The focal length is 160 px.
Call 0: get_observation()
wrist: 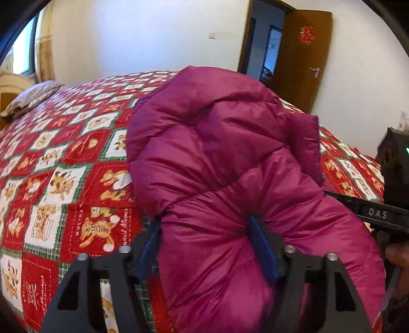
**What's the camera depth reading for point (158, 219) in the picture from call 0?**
About 4.2 in.

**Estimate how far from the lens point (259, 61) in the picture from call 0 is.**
About 124.6 in.

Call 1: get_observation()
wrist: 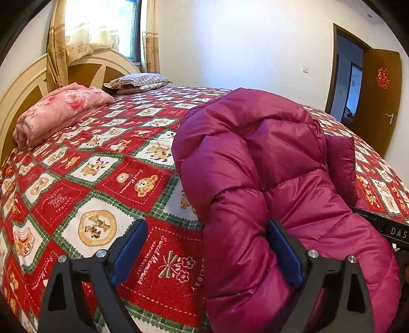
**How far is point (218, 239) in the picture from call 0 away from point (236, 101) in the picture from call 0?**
About 4.4 in.

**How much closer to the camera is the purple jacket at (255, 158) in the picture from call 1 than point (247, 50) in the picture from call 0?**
109.3 in.

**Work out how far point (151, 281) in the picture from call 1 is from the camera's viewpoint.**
About 4.2 in.

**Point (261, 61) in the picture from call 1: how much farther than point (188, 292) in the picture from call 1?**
About 59.9 in.

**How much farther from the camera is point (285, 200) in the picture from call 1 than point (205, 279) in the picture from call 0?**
1.1 in.

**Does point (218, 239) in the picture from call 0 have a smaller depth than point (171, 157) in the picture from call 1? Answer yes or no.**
Yes.

